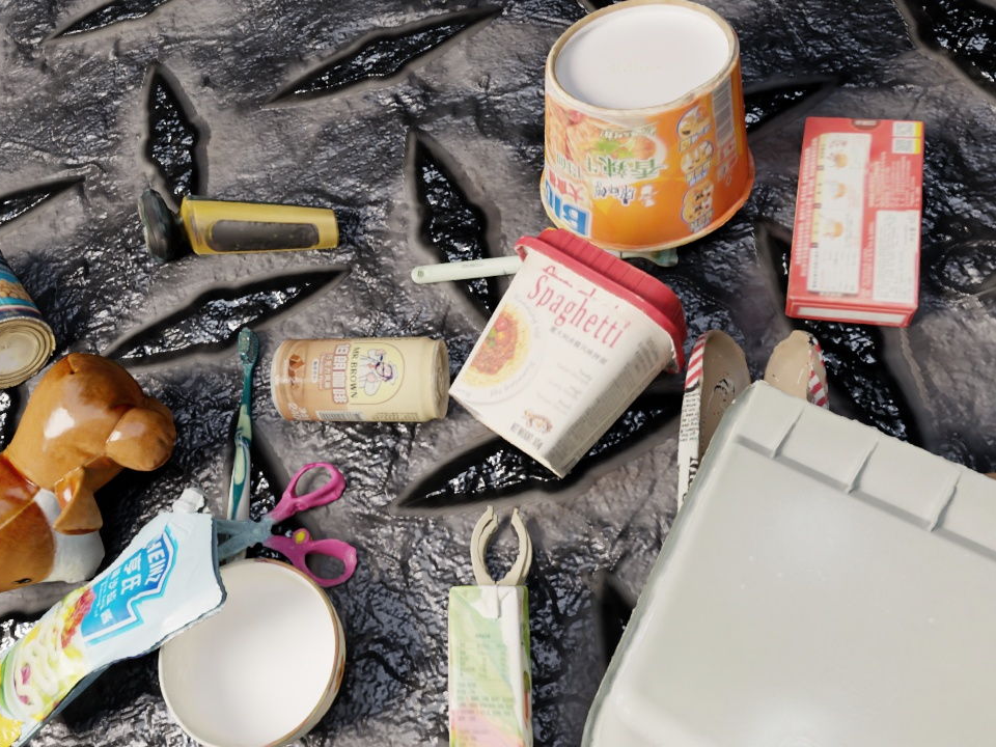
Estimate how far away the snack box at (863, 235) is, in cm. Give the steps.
Edges: (866, 119), (850, 322)
True size across the line of sight ≈ 13.7 cm
Size in the image = √((866 − 850)² + (322 − 119)²) = 204 px
Focal length ≈ 950 px
Depth = focal length × true size / size in the image = 950 × 13.7 / 204 = 63.8 cm
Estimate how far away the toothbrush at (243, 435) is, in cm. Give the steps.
Edges: (249, 327), (237, 520)
True size across the line of sight ≈ 13.8 cm
Size in the image = √((249 − 237)² + (520 − 327)²) = 193 px
Depth = focal length × true size / size in the image = 950 × 13.8 / 193 = 67.9 cm
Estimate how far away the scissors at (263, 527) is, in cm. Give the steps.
Edges: (214, 549), (355, 549)
True size across the line of sight ≈ 9.5 cm
Size in the image = 355 − 214 = 141 px
Depth = focal length × true size / size in the image = 950 × 9.5 / 141 = 64.0 cm
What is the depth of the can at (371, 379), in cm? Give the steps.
Edges: (270, 379), (450, 379)
True size across the line of sight ≈ 12.4 cm
Size in the image = 450 − 270 = 180 px
Depth = focal length × true size / size in the image = 950 × 12.4 / 180 = 65.4 cm
